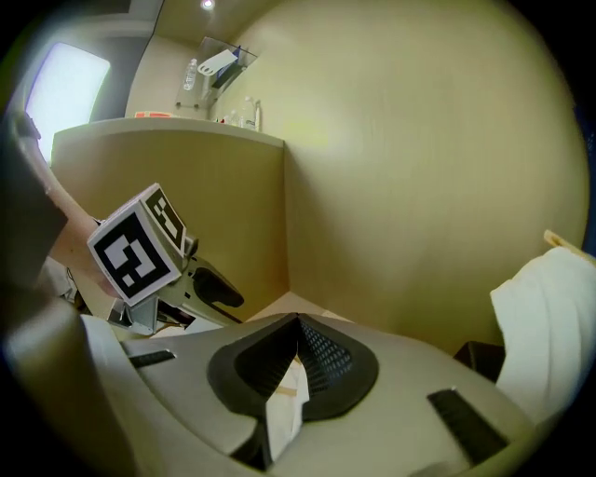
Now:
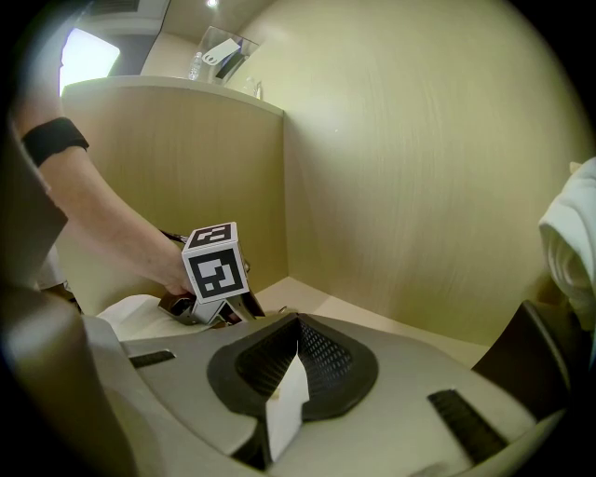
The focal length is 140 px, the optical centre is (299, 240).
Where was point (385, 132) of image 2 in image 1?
[380, 179]
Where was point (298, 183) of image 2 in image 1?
[298, 214]
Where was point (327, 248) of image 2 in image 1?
[324, 271]
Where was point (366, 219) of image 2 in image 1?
[358, 252]
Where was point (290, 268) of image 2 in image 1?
[290, 284]
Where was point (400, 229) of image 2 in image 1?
[386, 264]
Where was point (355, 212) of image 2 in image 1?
[349, 246]
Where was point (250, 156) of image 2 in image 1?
[254, 192]
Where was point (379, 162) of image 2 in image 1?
[372, 207]
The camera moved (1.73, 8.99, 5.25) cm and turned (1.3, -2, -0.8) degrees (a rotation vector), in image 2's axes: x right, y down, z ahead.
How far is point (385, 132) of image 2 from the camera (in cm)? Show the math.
Same point in image 1: (380, 179)
Lens distortion: too large to triangulate
Depth ≈ 21.4 cm
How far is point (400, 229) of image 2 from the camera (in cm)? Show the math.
Same point in image 1: (386, 264)
Lens distortion: too large to triangulate
Depth ≈ 25.0 cm
